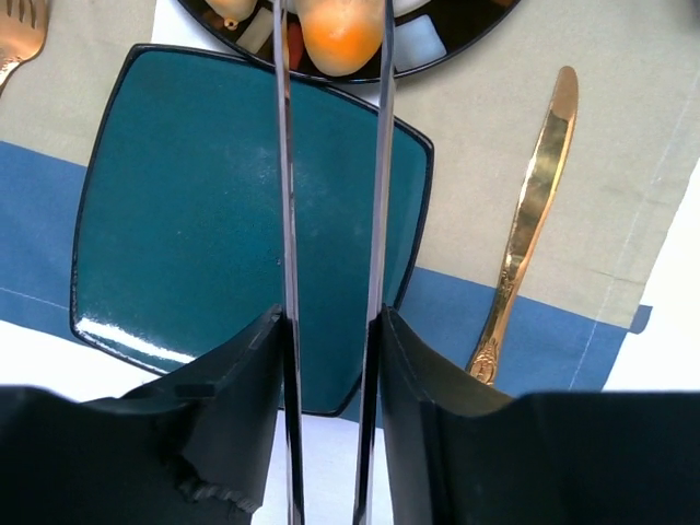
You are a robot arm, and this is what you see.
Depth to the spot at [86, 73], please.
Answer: 241 mm
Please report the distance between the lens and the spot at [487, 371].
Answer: 269 mm
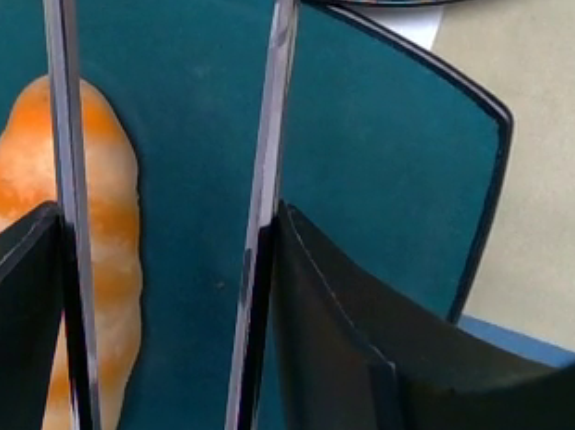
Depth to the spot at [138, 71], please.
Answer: 226 mm
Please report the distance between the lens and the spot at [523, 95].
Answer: 246 mm
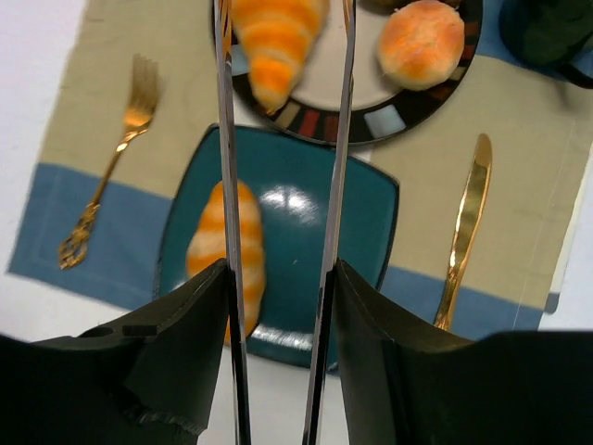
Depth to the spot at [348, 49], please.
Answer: 313 mm
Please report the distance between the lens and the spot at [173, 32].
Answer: 325 mm
